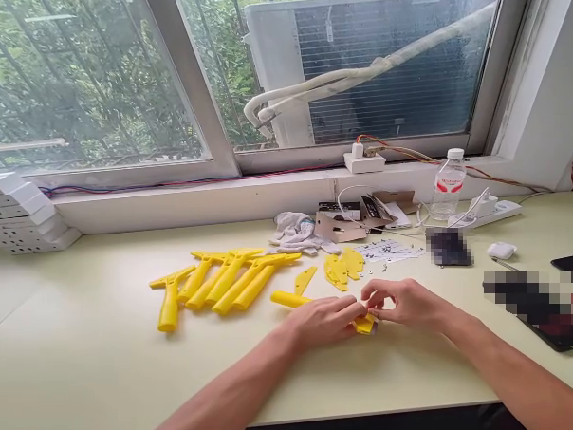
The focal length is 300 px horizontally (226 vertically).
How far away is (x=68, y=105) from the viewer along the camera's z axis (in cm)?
147.7

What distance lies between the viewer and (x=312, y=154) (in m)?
0.841

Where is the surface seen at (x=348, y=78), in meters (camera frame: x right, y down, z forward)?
(0.159, -0.452, 0.771)

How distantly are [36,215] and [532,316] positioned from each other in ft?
3.490

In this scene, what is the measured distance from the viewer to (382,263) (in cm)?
59.3

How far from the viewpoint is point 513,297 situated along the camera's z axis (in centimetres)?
44.0

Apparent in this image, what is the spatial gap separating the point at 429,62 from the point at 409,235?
1.773ft

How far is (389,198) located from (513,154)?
0.342 m

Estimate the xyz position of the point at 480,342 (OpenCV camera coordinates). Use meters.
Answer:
(0.239, 0.210, 0.335)

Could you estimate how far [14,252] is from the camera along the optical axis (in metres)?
0.886

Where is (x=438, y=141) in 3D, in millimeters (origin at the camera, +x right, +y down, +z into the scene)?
(427, -274, 816)

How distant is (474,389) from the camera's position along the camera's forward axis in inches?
12.88

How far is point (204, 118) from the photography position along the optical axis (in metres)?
0.743

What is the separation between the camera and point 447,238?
2.318 ft

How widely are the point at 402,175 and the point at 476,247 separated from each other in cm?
30.4

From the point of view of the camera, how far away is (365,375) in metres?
0.375
